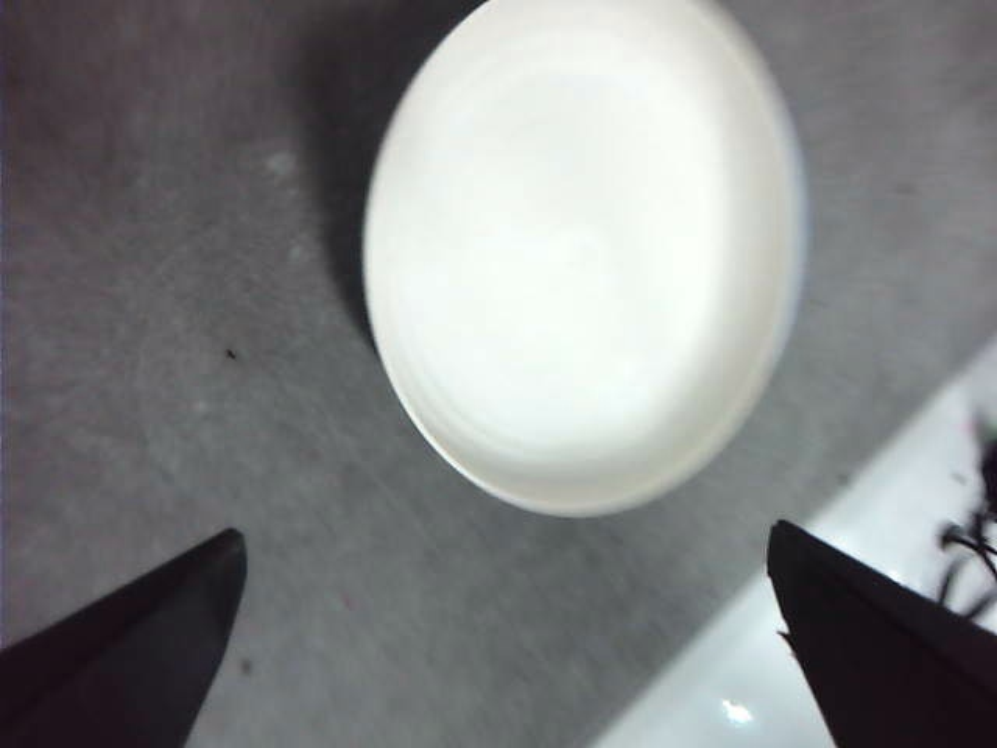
> Give me the side offset to the white plate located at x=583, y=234, measured from the fingertips. Give it in inches.
That's 1.2 inches to the right.
> Estimate the distance between the camera and the white plate. Give it in inches.
That's 11.6 inches.
> How far should the fingers shift up or down, in the wrist frame, to be in line with the white plate? Give it in inches.
Shift 0.9 inches up to line up.
